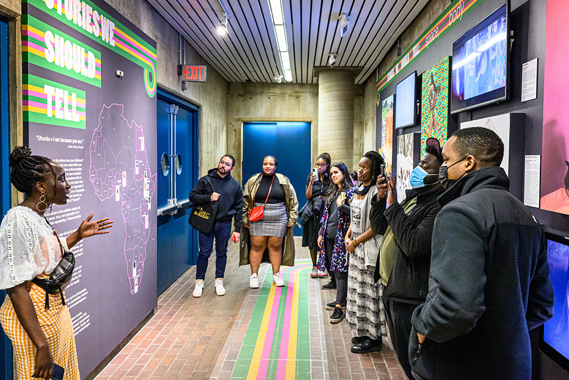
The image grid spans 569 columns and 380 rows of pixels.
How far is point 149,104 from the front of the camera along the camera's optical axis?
4125 mm

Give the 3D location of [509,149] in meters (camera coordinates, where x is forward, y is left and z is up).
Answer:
(2.36, -1.43, 0.26)

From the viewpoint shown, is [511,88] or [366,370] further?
[366,370]

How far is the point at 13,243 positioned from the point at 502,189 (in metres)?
2.00

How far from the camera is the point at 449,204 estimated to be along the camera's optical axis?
1372mm

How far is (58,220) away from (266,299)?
9.17 feet

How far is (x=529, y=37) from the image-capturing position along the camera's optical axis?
7.33ft

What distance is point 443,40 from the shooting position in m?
3.70

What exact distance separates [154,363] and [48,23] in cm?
261

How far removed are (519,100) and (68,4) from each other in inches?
120

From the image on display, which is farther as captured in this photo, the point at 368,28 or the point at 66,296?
the point at 368,28

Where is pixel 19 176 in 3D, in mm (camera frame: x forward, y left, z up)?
(1832, 1213, 63)

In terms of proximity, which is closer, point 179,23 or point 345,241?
point 345,241

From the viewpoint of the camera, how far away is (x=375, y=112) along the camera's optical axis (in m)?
7.37

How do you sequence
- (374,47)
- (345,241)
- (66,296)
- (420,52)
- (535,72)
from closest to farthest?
(535,72) < (66,296) < (345,241) < (420,52) < (374,47)

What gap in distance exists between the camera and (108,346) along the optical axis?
3.25 meters

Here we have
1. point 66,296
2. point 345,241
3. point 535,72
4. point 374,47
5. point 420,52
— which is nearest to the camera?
point 535,72

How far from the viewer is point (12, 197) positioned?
91.8 inches

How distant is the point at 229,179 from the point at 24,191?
3.18 m

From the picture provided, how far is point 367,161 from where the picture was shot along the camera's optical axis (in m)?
3.15

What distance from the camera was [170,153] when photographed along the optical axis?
18.2 feet

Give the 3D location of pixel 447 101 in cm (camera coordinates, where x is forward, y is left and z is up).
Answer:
(358, -156, 85)

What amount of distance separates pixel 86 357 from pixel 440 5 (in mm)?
4393
